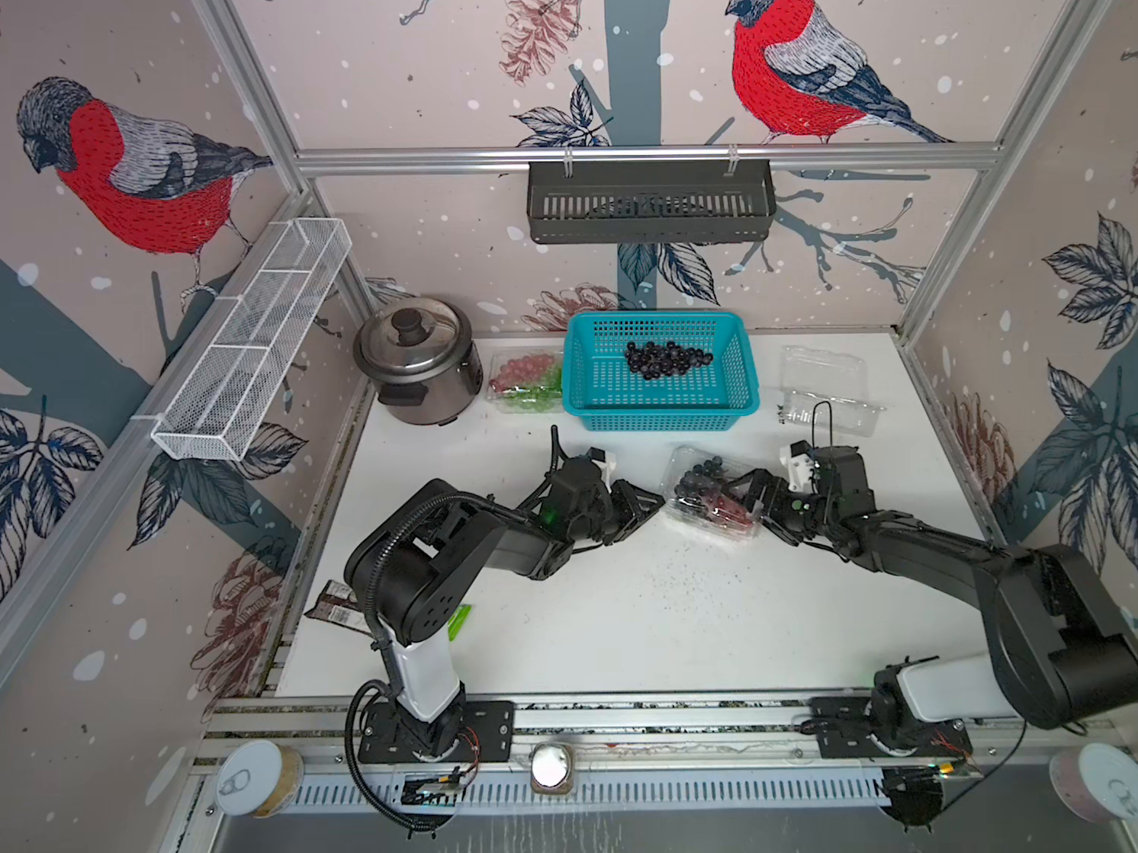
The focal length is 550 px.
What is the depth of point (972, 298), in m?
1.050
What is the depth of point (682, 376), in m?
1.160
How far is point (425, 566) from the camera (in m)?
0.499
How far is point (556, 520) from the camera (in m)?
0.757
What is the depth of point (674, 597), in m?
0.874
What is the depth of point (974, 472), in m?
1.053
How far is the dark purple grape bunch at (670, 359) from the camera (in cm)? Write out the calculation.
Physical span ≈ 18.0 cm
Endpoints: (627, 359), (712, 359)
Span in the image = 712 − 627 = 85 px
Depth = focal length × physical span ÷ span in the image = 550 × 18.0 ÷ 85 = 116.5 cm
